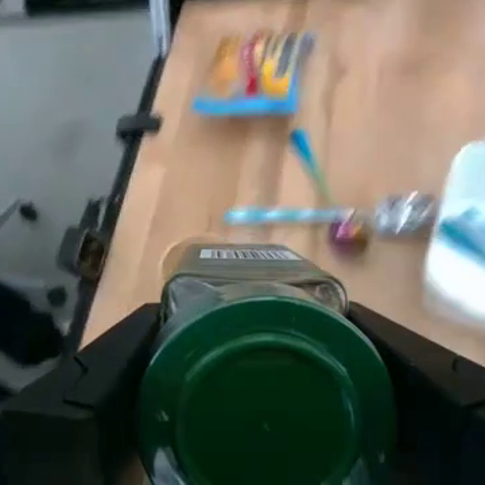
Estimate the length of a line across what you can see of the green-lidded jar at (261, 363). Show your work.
Physical size ~ 3.9 cm
Edge pixels: (148, 363), (384, 363)
Size in pixels = 384 - 148 = 236 px
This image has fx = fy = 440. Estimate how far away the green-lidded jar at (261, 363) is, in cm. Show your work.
Distance from the camera = focal length * physical size / size in pixels = 440 * 3.9 / 236 = 7.3 cm
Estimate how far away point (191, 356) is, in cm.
7.1
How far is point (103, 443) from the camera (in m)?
0.060
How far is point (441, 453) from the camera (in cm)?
6.3
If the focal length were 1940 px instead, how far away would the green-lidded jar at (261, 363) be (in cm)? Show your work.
Distance from the camera = focal length * physical size / size in pixels = 1940 * 3.9 / 236 = 32.1 cm
